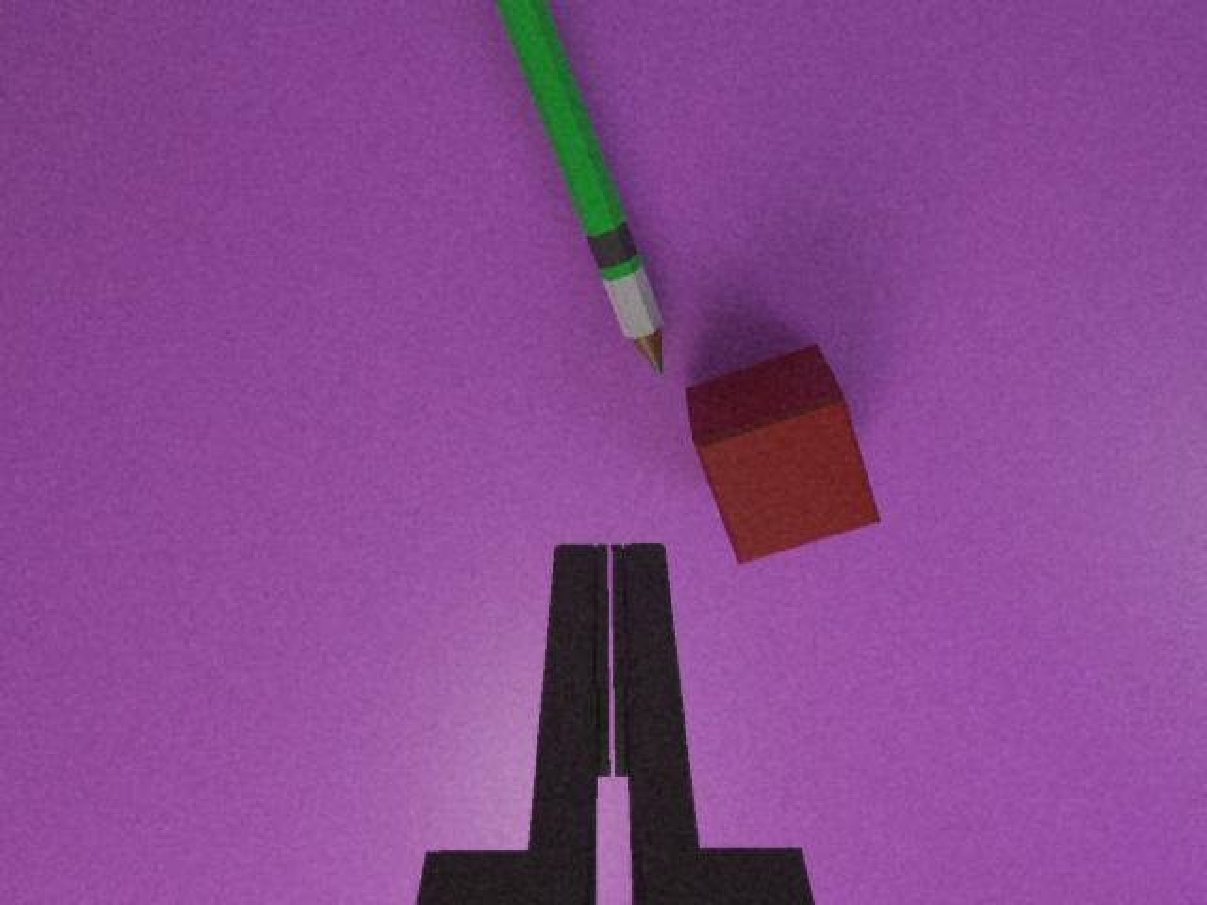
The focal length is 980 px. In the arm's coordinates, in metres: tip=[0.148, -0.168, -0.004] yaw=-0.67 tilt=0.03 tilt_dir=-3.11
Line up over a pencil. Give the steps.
Pencil: at (583, 172)
Where the gripper would land: (614, 410)
Offset right in the picture: about -0.006 m
Offset up in the picture: about 0.063 m
Picture right, in the arm's axes = (cos(yaw), sin(yaw)) = (cos(-0.67), sin(-0.67)) = (0.784, -0.621)
Picture up, in the arm's axes = (-sin(yaw), cos(yaw)) = (0.621, 0.784)
Move = offset right * picture right + offset up * picture up = -0.006 * (0.784, -0.621) + 0.063 * (0.621, 0.784) = (0.034, 0.053) m
Goal = tip + move = (0.148, -0.168) + (0.034, 0.053) = (0.182, -0.115) m
Distance to move = sqrt(0.034^2 + 0.053^2) = 0.063 m
Already lined up (within 0.02 m)? 0.063 >= 0.02, so no
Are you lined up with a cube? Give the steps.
Cube: at (781, 455)
Where the gripper would land: (614, 410)
Offset right in the picture: about 0.038 m
Offset up in the picture: about 0.003 m
Picture right, in the arm's axes = (cos(yaw), sin(yaw)) = (cos(-0.67), sin(-0.67)) = (0.784, -0.621)
Picture up, in the arm's axes = (-sin(yaw), cos(yaw)) = (0.621, 0.784)
Move = offset right * picture right + offset up * picture up = 0.038 * (0.784, -0.621) + 0.003 * (0.621, 0.784) = (0.032, -0.021) m
Goal = tip + move = (0.148, -0.168) + (0.032, -0.021) = (0.180, -0.189) m
Distance to move = sqrt(0.032^2 + (-0.021)^2) = 0.038 m
Lined up (within 0.02 m)? 0.038 >= 0.02, so no
